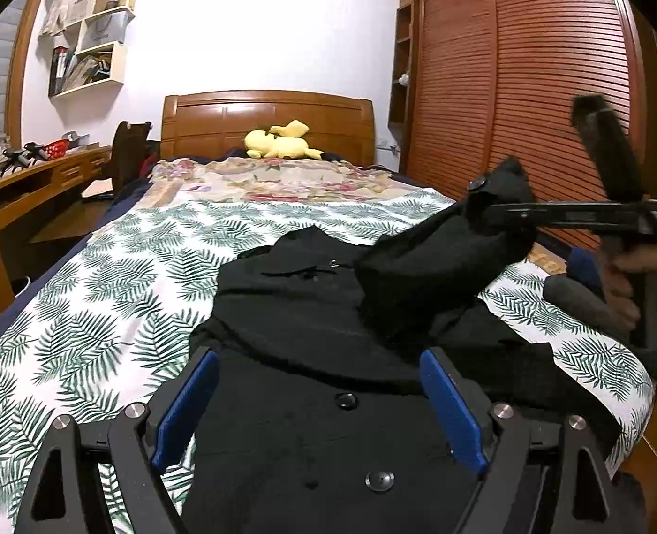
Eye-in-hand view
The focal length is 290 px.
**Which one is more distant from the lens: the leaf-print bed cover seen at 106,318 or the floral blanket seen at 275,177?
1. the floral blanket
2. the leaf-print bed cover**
1.

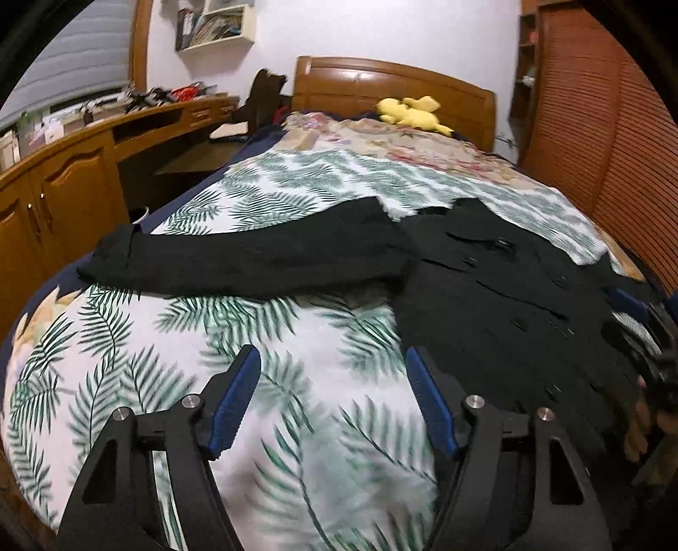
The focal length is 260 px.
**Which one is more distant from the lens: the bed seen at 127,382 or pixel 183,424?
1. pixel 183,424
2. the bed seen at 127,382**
2.

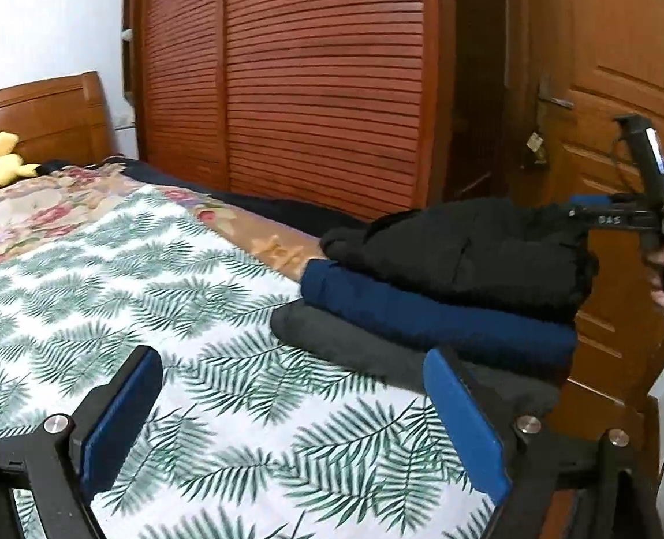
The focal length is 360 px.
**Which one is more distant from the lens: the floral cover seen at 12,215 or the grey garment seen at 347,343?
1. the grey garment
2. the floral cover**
2.

